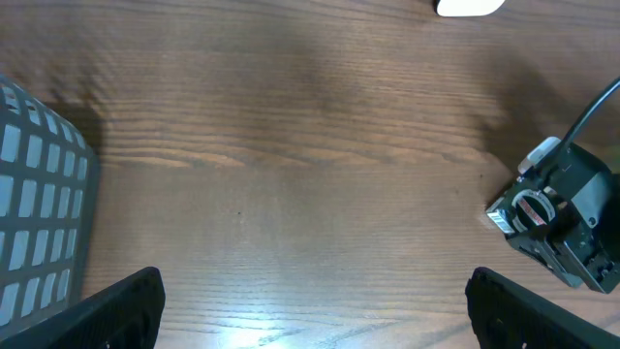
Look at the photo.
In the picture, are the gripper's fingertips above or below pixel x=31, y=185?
below
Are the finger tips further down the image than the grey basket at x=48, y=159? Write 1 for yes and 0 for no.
1
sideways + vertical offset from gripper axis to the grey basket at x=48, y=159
left by 21.0 centimeters / down by 2.5 centimeters
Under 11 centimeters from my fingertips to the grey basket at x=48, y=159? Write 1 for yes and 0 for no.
0
